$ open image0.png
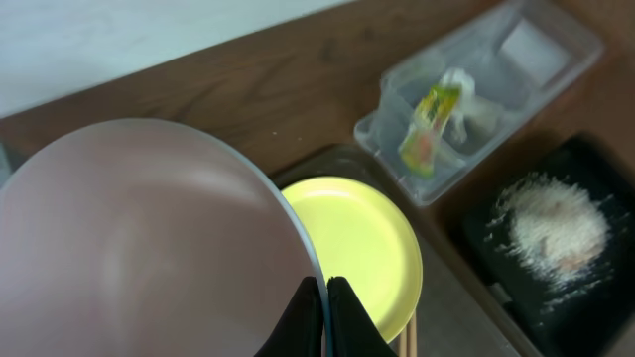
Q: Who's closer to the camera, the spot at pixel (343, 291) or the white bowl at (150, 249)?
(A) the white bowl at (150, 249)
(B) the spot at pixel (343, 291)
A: B
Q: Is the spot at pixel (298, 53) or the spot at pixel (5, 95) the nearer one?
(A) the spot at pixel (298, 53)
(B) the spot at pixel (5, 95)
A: B
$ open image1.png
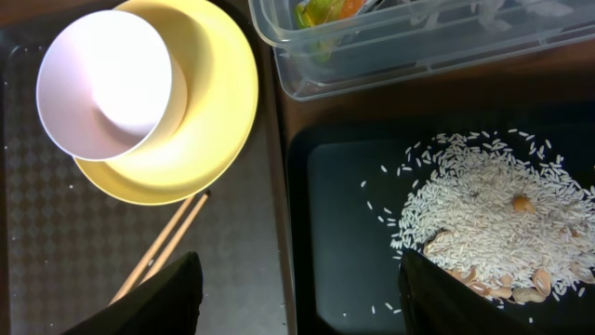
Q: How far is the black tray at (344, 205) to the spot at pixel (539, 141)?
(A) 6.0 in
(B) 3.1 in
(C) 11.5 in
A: A
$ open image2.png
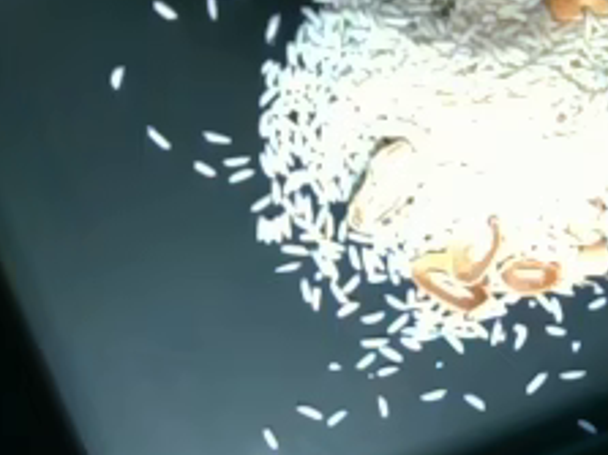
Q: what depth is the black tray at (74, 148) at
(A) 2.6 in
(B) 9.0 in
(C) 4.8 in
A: B
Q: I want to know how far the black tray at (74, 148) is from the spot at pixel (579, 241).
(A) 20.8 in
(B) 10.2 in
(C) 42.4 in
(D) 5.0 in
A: D
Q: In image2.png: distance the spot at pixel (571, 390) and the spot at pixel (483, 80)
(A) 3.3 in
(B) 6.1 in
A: A
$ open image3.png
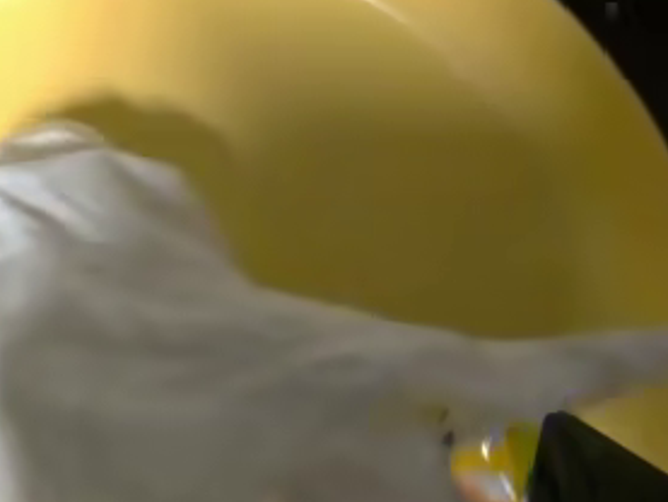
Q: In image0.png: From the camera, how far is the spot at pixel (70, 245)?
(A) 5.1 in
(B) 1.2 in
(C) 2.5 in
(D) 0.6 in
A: A
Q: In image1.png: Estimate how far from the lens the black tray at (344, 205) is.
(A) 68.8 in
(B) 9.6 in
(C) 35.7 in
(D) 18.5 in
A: B
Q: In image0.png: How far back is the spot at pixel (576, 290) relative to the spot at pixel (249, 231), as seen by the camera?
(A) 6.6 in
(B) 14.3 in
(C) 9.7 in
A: C
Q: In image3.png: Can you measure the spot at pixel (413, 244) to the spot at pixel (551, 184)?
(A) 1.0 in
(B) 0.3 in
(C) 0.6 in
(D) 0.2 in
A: A
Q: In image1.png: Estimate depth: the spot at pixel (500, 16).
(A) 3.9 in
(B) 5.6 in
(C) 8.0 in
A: C
